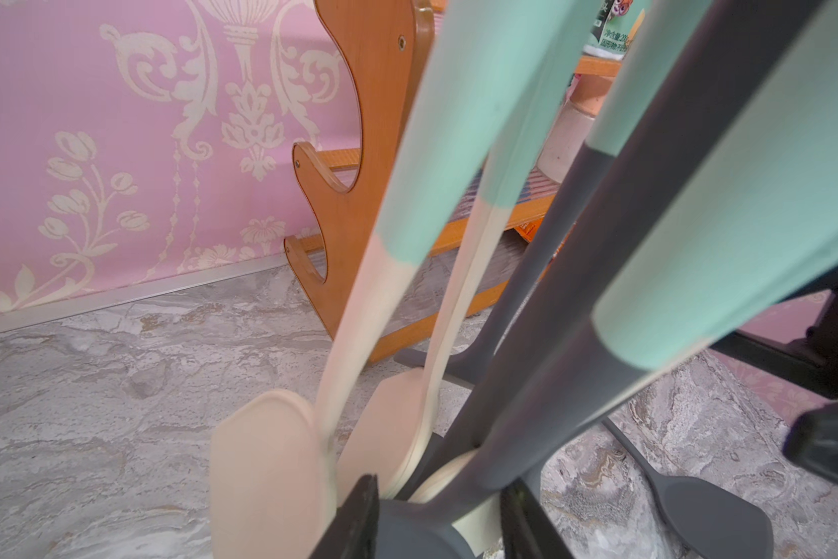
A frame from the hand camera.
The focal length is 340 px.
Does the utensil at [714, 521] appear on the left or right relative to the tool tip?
right
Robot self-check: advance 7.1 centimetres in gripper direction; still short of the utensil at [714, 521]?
yes
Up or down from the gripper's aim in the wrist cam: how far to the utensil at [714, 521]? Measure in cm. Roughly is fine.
26 centimetres down
